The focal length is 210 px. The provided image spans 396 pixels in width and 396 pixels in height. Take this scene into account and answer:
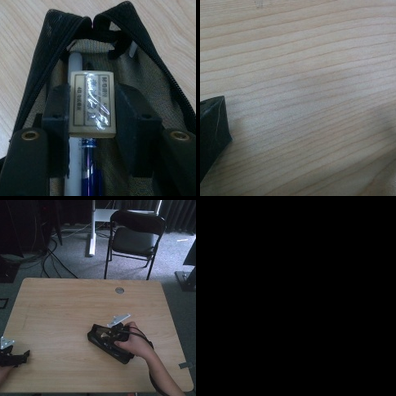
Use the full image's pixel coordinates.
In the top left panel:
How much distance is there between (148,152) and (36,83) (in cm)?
6.2

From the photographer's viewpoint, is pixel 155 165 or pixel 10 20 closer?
pixel 155 165

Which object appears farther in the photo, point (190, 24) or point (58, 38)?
point (190, 24)

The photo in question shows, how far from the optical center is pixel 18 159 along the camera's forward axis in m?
0.06

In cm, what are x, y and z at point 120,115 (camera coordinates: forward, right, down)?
(9.7, 0.9, 0.8)

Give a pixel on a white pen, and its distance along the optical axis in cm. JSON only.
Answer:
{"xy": [74, 66], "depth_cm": 18.4}

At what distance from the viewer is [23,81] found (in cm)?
19.0

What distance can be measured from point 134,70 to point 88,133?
0.11m

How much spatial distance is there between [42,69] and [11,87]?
0.09 meters

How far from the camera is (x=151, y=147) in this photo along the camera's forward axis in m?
0.08

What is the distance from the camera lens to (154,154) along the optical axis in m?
0.08

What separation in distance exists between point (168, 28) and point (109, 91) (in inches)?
5.37

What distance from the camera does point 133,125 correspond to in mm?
80

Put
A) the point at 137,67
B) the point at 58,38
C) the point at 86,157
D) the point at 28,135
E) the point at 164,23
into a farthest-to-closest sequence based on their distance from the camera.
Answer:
the point at 164,23 > the point at 137,67 > the point at 86,157 > the point at 58,38 > the point at 28,135

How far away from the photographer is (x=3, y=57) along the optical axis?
0.643 ft

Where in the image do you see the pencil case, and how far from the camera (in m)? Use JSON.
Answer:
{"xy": [35, 74], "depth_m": 0.117}

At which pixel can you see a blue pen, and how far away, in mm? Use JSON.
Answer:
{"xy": [89, 171], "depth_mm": 159}

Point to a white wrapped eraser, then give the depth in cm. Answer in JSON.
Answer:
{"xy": [91, 97], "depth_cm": 11.3}

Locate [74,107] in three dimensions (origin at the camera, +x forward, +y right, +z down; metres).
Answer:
(0.109, -0.013, 0.005)

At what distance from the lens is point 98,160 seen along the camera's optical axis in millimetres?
172

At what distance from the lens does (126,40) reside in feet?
0.59
